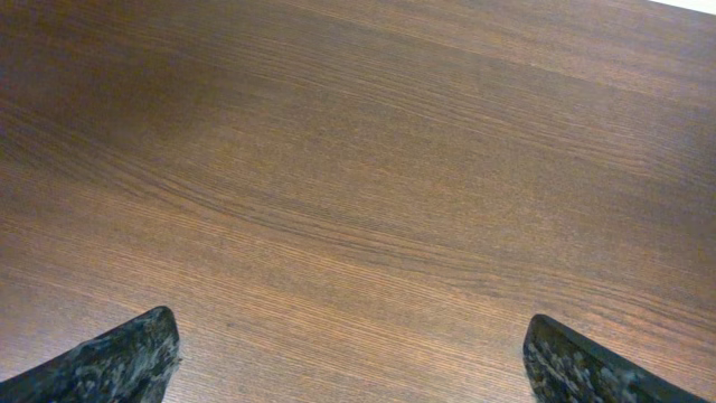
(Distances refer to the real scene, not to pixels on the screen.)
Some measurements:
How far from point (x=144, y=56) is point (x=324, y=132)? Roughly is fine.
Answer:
9 inches
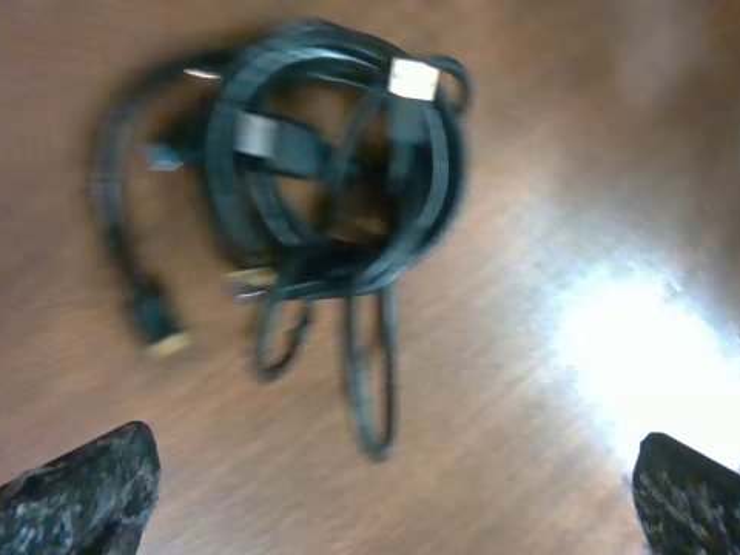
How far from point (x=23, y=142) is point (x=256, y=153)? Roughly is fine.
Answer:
4 inches
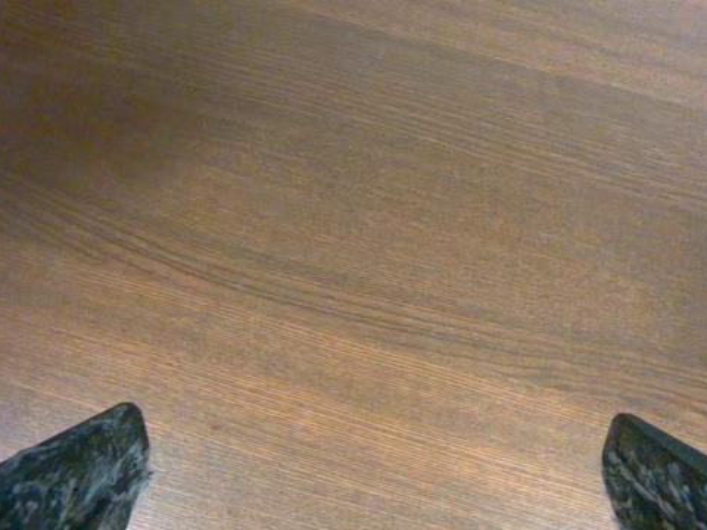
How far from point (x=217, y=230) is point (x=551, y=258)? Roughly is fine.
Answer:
11 inches
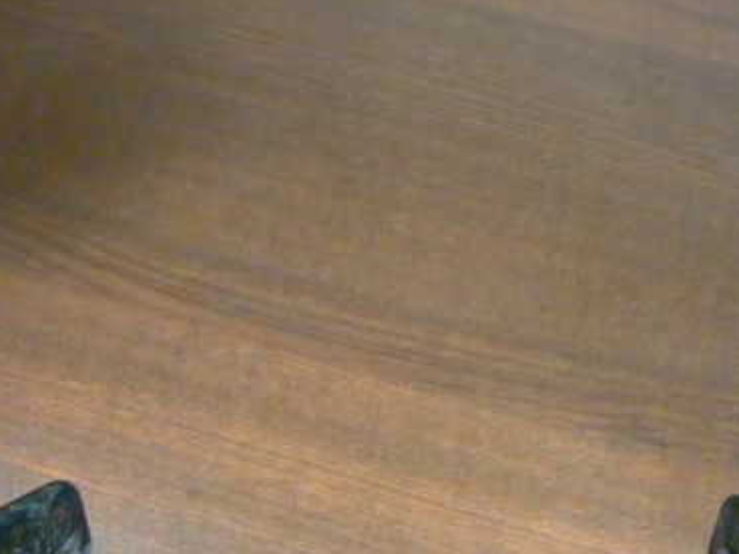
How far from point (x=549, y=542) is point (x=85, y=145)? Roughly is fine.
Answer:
14 inches
